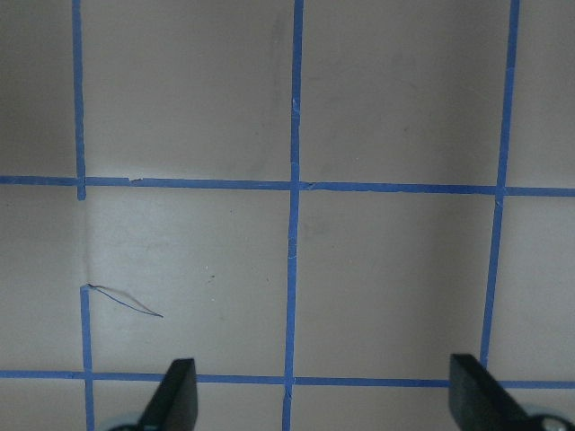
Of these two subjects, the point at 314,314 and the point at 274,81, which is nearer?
the point at 274,81

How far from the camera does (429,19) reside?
45.8cm

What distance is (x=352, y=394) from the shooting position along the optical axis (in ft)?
1.700

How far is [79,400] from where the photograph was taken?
20.37 inches

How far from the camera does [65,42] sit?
45.9cm

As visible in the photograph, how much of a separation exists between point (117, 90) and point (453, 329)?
48.1 centimetres

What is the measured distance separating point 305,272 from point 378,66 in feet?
0.815

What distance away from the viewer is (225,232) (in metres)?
0.489

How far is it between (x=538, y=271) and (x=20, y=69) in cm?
64.1

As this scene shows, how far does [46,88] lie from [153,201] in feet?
0.562

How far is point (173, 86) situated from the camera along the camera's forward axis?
1.529 ft

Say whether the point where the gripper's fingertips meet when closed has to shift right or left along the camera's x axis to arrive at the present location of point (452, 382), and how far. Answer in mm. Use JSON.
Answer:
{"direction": "right", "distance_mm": 44}

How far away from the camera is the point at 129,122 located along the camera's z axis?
471 millimetres

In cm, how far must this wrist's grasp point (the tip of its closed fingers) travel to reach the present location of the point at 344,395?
39.9

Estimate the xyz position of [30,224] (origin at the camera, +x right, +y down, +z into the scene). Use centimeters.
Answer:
(-30.2, 1.1, 48.7)

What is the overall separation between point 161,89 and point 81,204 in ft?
0.532

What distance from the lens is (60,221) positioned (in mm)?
487

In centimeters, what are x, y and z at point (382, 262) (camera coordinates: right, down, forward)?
(11.0, 5.6, 49.5)

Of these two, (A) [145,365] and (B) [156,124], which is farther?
(A) [145,365]

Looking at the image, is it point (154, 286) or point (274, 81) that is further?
point (154, 286)

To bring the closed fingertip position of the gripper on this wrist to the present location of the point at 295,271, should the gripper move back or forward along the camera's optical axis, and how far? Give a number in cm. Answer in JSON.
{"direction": "forward", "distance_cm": 33.6}

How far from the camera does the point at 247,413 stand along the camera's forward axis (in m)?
0.521

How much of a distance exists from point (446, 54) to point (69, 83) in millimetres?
420

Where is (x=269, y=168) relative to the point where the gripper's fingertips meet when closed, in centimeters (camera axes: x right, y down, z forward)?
(-3.4, -11.2, 31.9)

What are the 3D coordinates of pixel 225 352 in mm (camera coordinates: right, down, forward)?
(-78, 167, 510)
